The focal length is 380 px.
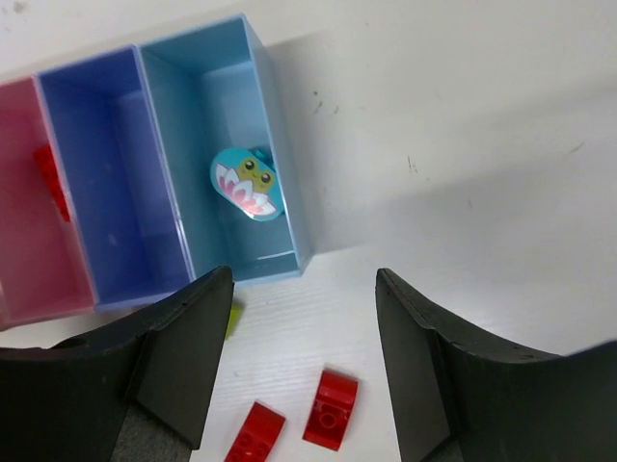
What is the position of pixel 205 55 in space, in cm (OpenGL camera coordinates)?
(-8.0, 12.5, -27.1)

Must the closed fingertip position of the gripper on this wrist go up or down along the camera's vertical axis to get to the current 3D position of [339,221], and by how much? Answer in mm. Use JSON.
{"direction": "up", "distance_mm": 24}

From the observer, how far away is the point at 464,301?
11.90 inches

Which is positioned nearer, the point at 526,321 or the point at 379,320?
the point at 379,320

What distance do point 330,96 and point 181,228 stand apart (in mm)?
152

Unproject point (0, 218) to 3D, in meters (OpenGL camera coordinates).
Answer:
(-0.238, 0.008, -0.281)

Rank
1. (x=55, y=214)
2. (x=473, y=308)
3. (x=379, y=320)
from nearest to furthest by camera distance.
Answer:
(x=379, y=320)
(x=473, y=308)
(x=55, y=214)

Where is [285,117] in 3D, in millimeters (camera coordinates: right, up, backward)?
(-25, 89, -304)

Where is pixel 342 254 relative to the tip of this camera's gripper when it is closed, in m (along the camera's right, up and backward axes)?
(0.027, -0.002, -0.161)

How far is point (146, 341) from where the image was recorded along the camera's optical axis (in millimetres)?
78

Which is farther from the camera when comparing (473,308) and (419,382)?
(473,308)

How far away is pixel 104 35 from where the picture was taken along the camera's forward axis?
31.5 centimetres

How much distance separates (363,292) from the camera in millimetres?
311

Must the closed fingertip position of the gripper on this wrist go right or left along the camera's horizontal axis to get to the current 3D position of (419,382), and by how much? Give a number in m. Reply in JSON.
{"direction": "right", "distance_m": 0.029}

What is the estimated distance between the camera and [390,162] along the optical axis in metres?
0.298

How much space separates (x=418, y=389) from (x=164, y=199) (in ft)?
0.943

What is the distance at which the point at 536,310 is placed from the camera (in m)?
0.296

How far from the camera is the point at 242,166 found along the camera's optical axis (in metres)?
0.276

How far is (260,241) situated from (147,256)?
102mm

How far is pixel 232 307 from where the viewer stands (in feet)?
1.035

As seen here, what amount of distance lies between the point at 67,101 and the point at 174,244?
0.132 meters

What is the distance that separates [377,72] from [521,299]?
0.211 metres

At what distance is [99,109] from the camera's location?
0.990ft

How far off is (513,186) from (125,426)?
296 millimetres

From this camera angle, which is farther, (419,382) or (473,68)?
(473,68)

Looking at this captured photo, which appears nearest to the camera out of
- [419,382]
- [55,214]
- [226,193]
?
[419,382]

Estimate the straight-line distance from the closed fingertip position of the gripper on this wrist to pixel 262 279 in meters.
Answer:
0.097
